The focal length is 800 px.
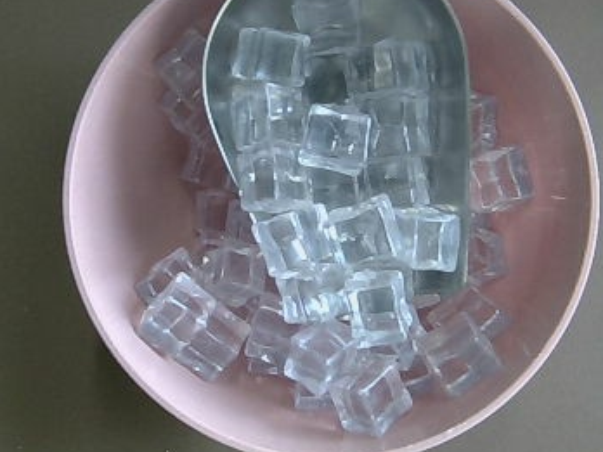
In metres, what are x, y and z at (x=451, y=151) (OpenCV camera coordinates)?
(0.057, -0.028, 0.307)

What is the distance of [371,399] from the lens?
0.31m

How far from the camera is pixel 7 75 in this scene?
15.65 inches

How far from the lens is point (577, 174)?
31.0cm

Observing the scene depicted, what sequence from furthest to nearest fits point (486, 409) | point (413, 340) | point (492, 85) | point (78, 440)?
point (78, 440), point (492, 85), point (413, 340), point (486, 409)

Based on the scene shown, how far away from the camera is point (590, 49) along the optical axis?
407 millimetres

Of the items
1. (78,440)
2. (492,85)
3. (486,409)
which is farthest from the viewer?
(78,440)

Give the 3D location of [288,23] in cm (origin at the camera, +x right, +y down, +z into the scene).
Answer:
(-0.5, -7.8, 31.2)

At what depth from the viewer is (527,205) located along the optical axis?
0.35 m

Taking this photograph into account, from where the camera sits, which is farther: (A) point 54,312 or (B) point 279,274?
(A) point 54,312

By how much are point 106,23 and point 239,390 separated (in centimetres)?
19.6

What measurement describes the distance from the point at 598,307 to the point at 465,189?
134 mm

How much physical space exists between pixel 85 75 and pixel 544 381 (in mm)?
272

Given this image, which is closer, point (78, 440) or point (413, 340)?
point (413, 340)

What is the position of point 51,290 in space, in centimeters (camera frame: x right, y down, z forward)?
(-12.3, 3.1, 38.9)

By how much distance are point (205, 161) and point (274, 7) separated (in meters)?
0.09

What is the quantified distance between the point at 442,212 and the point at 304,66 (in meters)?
0.08

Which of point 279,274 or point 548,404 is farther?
point 548,404

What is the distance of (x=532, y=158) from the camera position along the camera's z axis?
0.34 m

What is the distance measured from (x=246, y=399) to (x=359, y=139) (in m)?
0.12

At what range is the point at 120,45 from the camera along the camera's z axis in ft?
0.98

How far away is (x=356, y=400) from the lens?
0.31 metres

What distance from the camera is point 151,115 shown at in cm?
34.5
